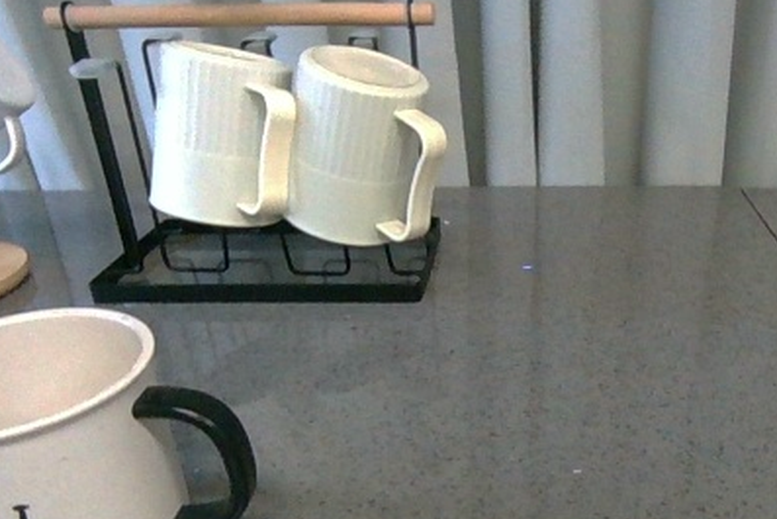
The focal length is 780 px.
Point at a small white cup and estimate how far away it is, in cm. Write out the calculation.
Location: (226, 102)
Opposite edges: (214, 223), (231, 49)
Apparent size = sqrt((231 - 214)**2 + (223 - 49)**2) = 175 px
Actual size ~ 10.1 cm
Depth = focal length * actual size / apparent size = 780 * 10.1 / 175 = 45.0 cm
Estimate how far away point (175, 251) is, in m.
0.602
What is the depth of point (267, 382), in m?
0.436
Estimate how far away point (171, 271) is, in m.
0.576
